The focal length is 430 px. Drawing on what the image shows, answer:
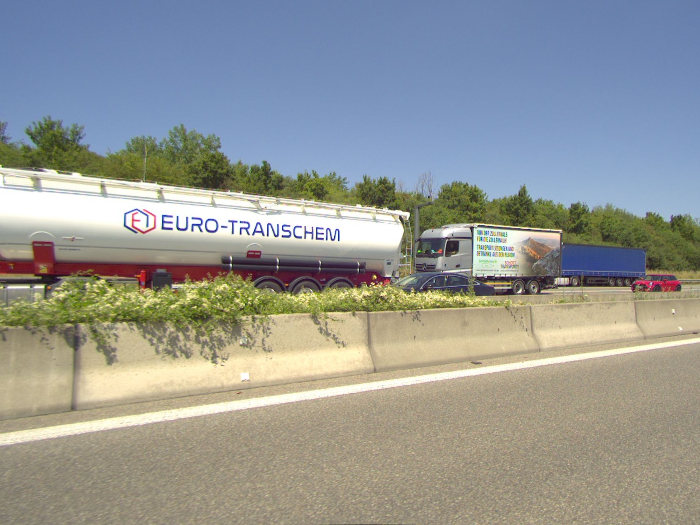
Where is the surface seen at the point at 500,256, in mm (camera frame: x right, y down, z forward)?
(8608, -356, 24192)

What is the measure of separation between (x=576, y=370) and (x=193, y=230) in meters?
10.9

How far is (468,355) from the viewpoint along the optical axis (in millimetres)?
6918

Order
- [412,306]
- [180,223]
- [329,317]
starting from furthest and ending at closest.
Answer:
1. [180,223]
2. [412,306]
3. [329,317]

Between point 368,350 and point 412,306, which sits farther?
point 412,306

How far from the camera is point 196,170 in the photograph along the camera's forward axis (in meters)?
40.1

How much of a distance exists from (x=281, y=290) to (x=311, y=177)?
42925 mm

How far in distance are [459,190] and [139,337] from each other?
53.2 m

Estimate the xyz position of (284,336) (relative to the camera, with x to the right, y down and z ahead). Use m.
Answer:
(-0.86, 0.93, 5.66)

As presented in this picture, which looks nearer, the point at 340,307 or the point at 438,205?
the point at 340,307

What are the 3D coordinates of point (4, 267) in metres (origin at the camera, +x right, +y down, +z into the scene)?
(-8.93, 0.12, 11.56)

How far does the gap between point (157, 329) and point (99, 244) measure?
344 inches

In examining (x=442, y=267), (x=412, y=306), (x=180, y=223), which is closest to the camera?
(x=412, y=306)

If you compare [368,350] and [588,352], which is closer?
[368,350]

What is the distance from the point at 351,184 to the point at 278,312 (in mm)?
49246

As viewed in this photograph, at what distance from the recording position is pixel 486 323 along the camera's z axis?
7.34 m

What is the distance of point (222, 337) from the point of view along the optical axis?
530cm

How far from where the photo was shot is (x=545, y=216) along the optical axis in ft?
192

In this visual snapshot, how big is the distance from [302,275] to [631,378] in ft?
36.4

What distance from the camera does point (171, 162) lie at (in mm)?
41538

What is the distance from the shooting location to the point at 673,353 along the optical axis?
7356mm

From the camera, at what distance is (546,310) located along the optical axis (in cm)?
811

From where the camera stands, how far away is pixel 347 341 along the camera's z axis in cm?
606
